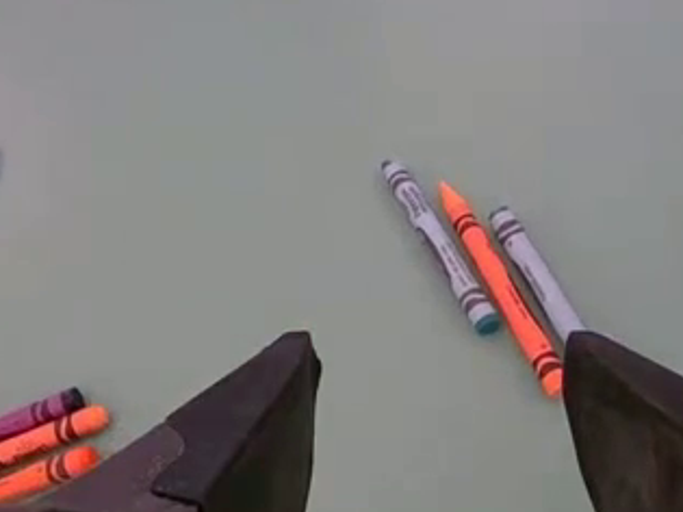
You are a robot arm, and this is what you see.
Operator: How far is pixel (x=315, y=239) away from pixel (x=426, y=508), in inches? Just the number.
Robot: 4.3
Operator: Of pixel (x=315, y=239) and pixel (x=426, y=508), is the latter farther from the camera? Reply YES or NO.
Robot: NO
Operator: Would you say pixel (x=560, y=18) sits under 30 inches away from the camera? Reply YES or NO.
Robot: YES
